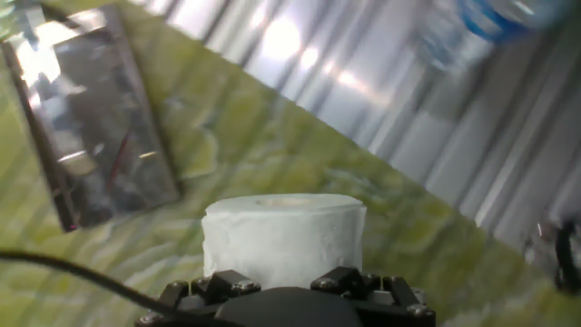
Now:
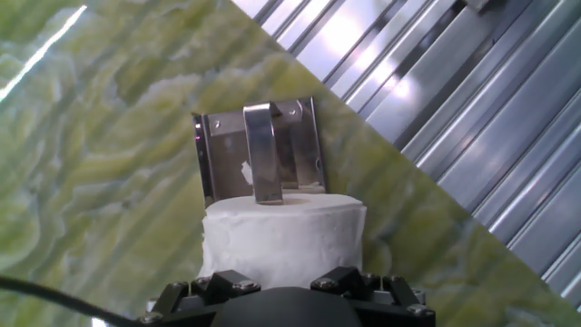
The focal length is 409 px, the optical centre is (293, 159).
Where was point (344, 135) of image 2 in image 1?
[156, 37]
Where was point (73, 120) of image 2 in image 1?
out of view
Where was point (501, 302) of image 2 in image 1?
[319, 166]
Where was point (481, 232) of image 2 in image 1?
[293, 108]
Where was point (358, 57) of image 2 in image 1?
out of view
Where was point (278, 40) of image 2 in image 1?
out of view
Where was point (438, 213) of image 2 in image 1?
[252, 96]
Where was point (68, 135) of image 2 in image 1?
out of view
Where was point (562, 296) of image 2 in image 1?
[371, 153]
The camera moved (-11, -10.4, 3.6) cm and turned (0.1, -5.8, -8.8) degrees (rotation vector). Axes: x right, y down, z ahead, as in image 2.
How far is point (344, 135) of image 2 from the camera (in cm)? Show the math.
In image 1: (156, 37)
Lens distortion: small
Without the rotation = (156, 37) rotated by (-0.1, 5.8, 8.8) degrees = (220, 25)
Disparity in x = 220 − 344 = -124 px
Pixels from centre = 220 − 293 = -73 px
Depth = (focal length × move right − pixels from centre × move ahead) / disparity = (409 × (-11) − (-73) × 3.6) / (-124) = (-4499 − (-262.8)) / (-124) = -4236.2 / (-124) = 34.2 cm
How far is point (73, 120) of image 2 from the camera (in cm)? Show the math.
In image 1: out of view, so can't triangulate
Estimated depth ≈ 34.8 cm
